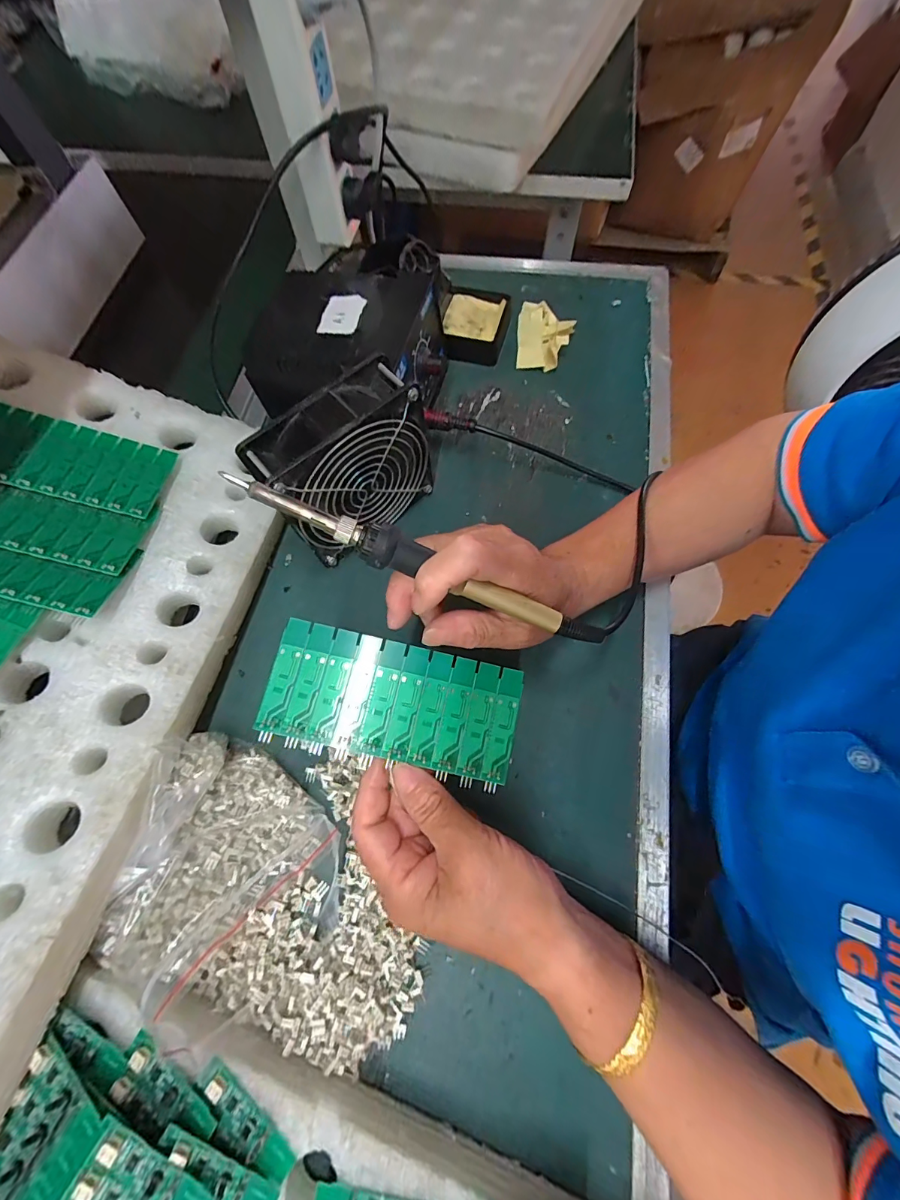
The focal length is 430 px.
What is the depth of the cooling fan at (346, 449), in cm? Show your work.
Opposite edges: (273, 488), (414, 384)
True size ≈ 13.1 cm
Size in pixels = √((414 - 273)² + (488 - 384)²) = 175 px
Depth = focal length × true size / size in pixels = 430 × 13.1 / 175 = 32.2 cm
